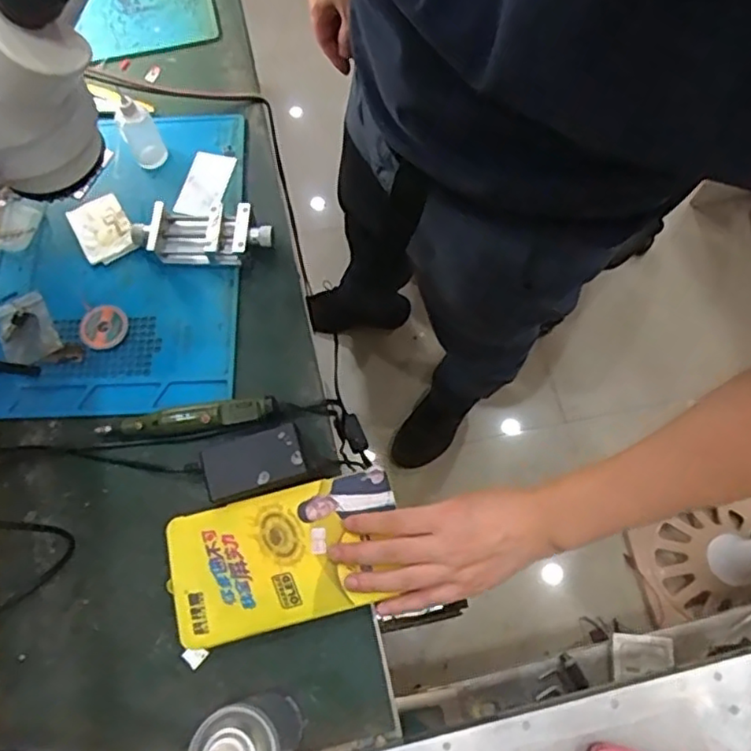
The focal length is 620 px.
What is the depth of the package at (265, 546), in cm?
50.9
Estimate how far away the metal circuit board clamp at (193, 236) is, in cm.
62.5
